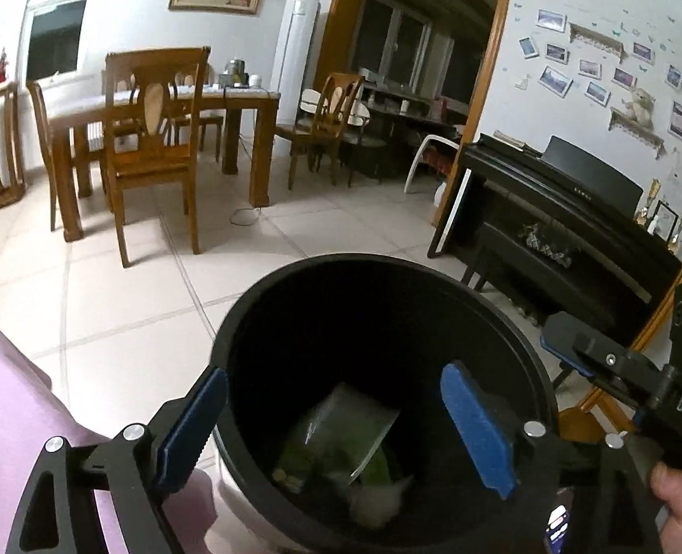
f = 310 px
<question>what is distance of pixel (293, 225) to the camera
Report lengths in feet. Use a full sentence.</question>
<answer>The estimated depth of pixel (293, 225) from the camera is 6.5 ft.</answer>
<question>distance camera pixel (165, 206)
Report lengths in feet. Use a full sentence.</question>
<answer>Pixel (165, 206) sits 6.1 ft from the camera.</answer>
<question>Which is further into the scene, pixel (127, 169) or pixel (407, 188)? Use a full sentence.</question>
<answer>Between pixel (127, 169) and pixel (407, 188), the one lying at greater depth is pixel (407, 188).</answer>
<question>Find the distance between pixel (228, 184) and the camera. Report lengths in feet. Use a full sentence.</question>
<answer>In camera coordinates, pixel (228, 184) has a depth of 7.6 ft.</answer>
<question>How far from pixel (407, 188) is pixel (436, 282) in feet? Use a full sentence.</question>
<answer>From pixel (436, 282) to pixel (407, 188) it is 9.4 ft.</answer>
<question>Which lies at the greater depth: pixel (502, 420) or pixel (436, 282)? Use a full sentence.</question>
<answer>From the camera's viewpoint, the farther of pixel (502, 420) and pixel (436, 282) is pixel (436, 282).</answer>
